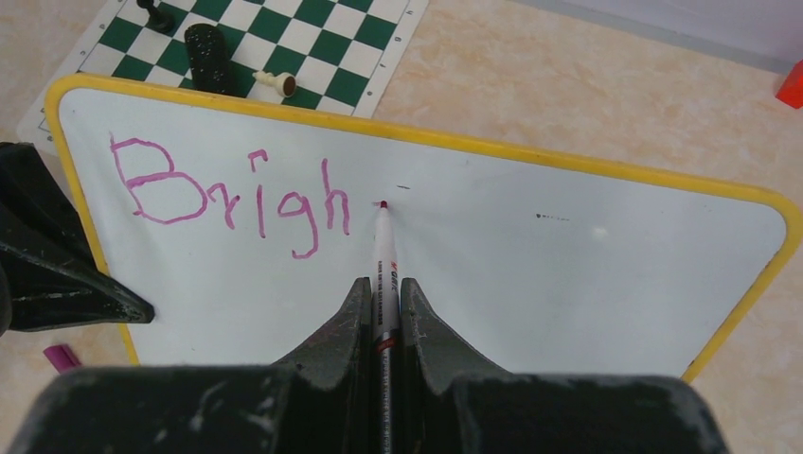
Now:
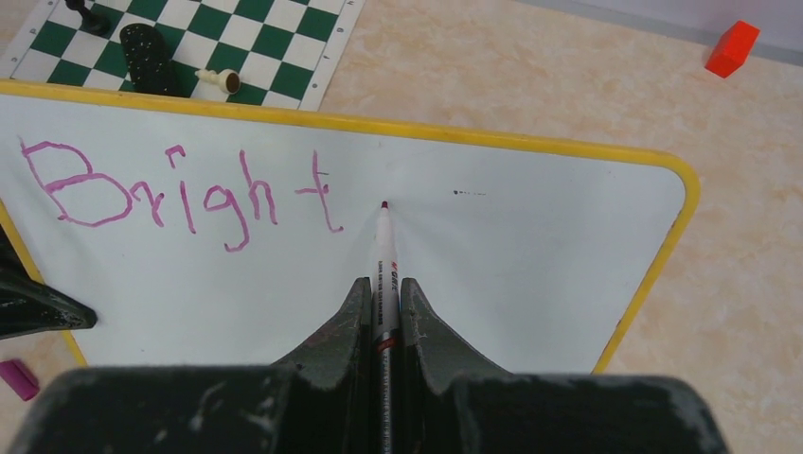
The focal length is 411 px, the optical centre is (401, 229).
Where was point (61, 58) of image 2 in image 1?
[126, 53]
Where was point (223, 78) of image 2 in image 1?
[280, 81]
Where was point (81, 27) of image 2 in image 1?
[148, 25]
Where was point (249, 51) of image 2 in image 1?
[306, 55]
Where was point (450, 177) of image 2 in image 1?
[534, 200]
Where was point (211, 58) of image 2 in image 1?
[269, 60]
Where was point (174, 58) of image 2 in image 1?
[233, 58]
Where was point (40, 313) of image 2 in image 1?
[102, 305]
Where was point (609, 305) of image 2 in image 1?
[684, 342]
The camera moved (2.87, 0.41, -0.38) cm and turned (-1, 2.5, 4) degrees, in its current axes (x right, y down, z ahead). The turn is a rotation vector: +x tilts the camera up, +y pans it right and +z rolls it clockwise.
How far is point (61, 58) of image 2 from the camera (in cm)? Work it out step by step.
In image 1: (126, 53)
Lens distortion: small
Corrected for the turn = (126, 53) rotated by (1, -2.5, -4) degrees = (85, 60)
Shift in x = 85 - 61 = 24 px
Pixels from centre = 85 - 401 = -316 px
Depth = (focal length * move right - pixels from centre * move ahead) / shift = (411 * 2.87 - (-316) * (-0.38)) / 24 = (1179.57 - 120.08) / 24 = 1059.49 / 24 = 44.1 cm
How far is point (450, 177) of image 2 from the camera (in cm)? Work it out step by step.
In image 1: (534, 200)
Lens distortion: small
Corrected for the turn = (534, 200) rotated by (1, -2.5, -4) degrees = (512, 185)
Shift in x = 512 - 450 = 62 px
Pixels from centre = 512 - 401 = 111 px
Depth = (focal length * move right - pixels from centre * move ahead) / shift = (411 * 2.87 - 111 * (-0.38)) / 62 = (1179.57 - (-42.18)) / 62 = 1221.75 / 62 = 19.7 cm
